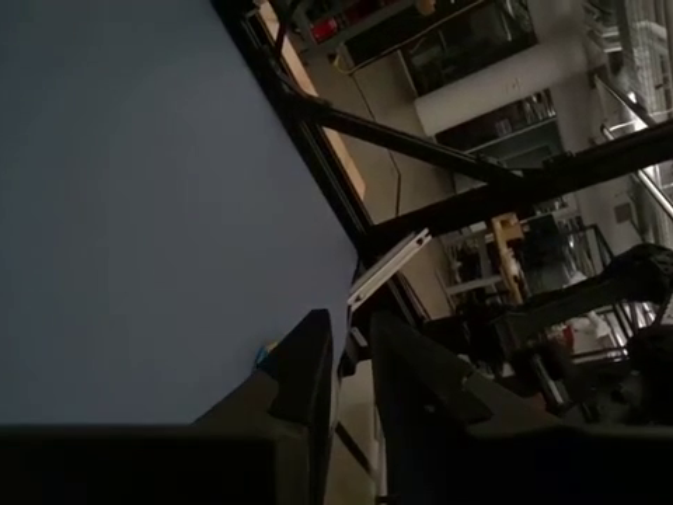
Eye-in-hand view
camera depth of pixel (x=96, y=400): 9.0 inches
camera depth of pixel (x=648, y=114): 159.6 inches
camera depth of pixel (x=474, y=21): 171.1 inches
